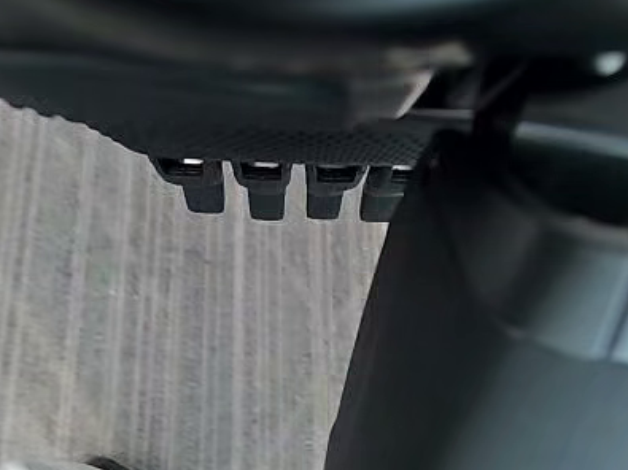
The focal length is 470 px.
Prompt: The surface at column 390, row 238 is less than 4 centimetres from camera, true? True or false?
Response: false

Prompt: The surface at column 135, row 300 is less than 100 centimetres from camera, true? True or false?
Response: true

Prompt: The surface at column 75, row 13 is less than 10 centimetres from camera, true? True or false?
Response: true

Prompt: The surface at column 290, row 289 is less than 40 centimetres from camera, true? True or false?
Response: false

